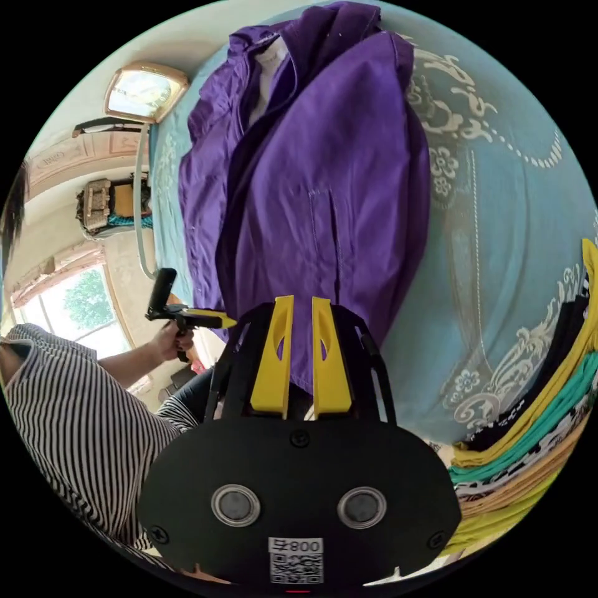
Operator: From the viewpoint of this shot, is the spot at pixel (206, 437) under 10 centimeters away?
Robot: Yes.
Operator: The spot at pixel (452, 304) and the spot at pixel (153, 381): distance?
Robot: Approx. 329.8 centimeters.
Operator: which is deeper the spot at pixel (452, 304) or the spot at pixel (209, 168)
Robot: The spot at pixel (209, 168).
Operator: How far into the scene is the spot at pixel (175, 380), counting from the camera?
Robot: Approx. 217.8 centimeters.
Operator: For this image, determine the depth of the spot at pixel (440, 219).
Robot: Approx. 10.8 centimeters.
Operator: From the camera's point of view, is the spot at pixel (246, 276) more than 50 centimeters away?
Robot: No.
